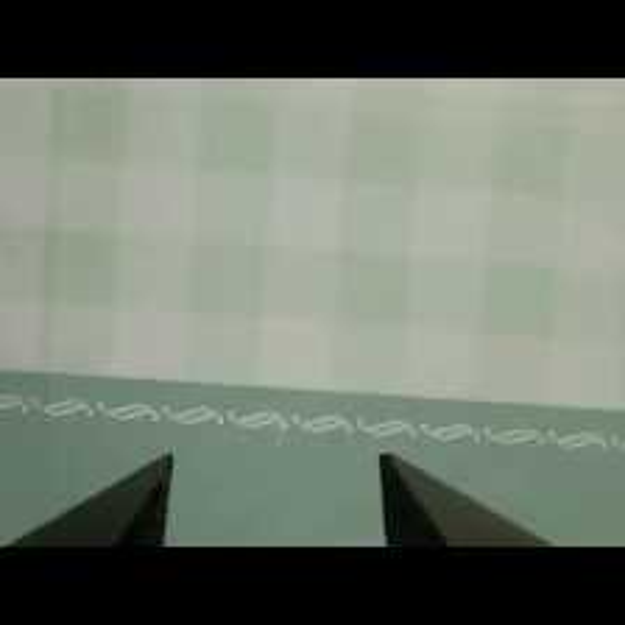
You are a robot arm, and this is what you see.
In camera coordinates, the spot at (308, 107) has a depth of 36.5 centimetres.
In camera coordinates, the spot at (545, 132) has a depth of 37.2 centimetres.
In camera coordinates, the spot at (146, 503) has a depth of 16.3 centimetres.
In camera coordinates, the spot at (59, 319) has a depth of 36.4 centimetres.
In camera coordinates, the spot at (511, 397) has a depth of 37.7 centimetres.
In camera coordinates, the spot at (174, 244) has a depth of 36.5 centimetres.
